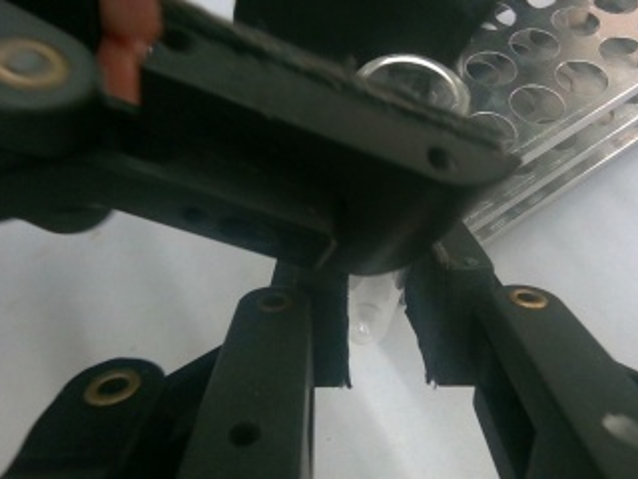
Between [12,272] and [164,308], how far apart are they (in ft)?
0.278

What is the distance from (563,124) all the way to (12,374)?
0.248 meters

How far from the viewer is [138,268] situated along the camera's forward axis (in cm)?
21.9

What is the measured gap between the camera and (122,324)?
205mm

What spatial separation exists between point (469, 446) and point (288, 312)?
131 millimetres

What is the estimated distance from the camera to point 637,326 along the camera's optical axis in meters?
0.179

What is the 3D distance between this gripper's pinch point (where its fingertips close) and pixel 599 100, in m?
0.108

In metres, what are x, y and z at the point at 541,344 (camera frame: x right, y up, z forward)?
(0.032, -0.015, 0.060)

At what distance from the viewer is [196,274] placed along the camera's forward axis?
8.44 inches

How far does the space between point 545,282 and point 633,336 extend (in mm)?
41

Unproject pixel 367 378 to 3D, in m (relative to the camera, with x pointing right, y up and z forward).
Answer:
(0.021, -0.058, 0.181)

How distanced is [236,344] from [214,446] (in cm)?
1.8

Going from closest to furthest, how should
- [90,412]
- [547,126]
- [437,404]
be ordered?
1. [90,412]
2. [547,126]
3. [437,404]

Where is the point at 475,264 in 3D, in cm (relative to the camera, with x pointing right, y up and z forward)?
(2.8, -0.4, 7.5)

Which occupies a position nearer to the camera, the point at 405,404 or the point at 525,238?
the point at 405,404

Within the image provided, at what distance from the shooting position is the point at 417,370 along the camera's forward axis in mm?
181

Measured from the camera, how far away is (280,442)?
4.8 centimetres

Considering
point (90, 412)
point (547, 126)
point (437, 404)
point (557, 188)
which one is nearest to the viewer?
point (90, 412)

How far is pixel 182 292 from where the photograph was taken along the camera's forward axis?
8.28 inches

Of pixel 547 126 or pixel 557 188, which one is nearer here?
pixel 547 126

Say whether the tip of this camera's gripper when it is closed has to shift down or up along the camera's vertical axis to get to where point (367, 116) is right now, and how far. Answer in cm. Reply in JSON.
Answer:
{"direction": "up", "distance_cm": 2.0}

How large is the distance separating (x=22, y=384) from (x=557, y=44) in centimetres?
26.5

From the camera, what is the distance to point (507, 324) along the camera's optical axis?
0.065 metres

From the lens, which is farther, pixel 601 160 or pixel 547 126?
pixel 601 160

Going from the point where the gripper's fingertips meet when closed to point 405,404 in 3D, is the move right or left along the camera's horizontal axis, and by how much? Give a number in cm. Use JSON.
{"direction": "right", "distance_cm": 2.0}

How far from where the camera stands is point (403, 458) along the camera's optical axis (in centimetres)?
16.5

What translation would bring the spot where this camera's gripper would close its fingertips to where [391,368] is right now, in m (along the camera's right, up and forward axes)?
(0.016, -0.048, 0.071)
